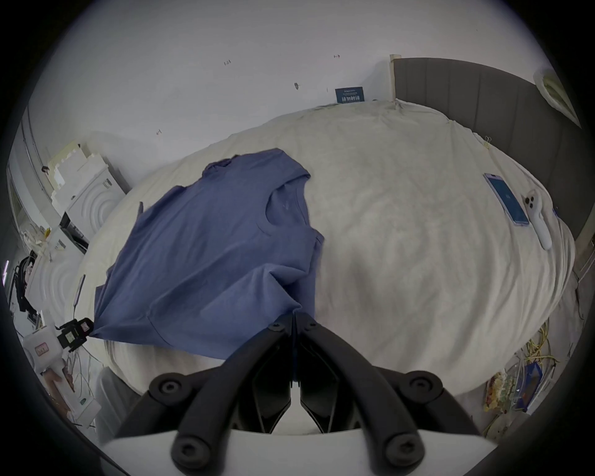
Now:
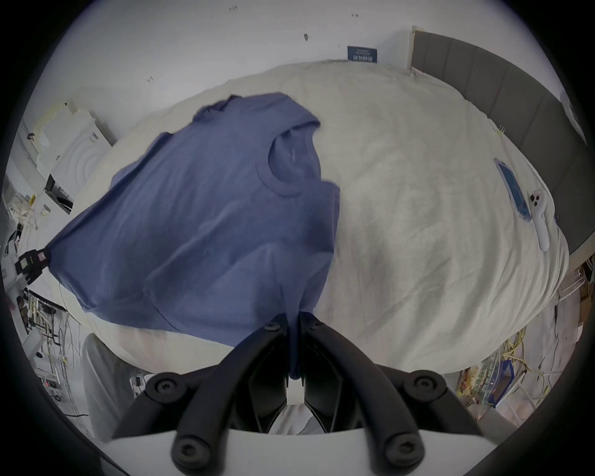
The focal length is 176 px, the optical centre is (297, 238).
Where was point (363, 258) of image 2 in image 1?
[354, 303]
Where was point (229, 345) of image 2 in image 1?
hidden
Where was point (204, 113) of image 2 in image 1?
[211, 169]
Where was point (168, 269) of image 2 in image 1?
moved
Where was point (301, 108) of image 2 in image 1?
[295, 163]
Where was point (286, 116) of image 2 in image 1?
[281, 172]
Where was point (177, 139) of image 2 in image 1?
[190, 193]
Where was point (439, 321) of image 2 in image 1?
[431, 351]
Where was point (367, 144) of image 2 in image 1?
[356, 194]
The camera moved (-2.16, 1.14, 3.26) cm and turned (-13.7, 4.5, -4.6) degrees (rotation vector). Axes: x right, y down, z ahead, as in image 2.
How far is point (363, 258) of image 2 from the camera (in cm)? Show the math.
Same point in image 1: (354, 303)
Lens distortion: small
Corrected for the turn = (354, 303) rotated by (13.7, -4.5, 4.6) degrees = (333, 261)
Parallax in x = 333 - 363 = -30 px
Pixels from centre = 333 - 297 = 36 px
Depth = (focal length * move right - pixels from centre * move ahead) / parallax = (176 * (-2.16) - 36 * 3.26) / (-30) = (-380.16 - 117.36) / (-30) = -497.52 / (-30) = 16.6 cm
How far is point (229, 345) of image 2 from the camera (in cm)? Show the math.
Same point in image 1: hidden, so can't triangulate
Depth ≈ 16.0 cm
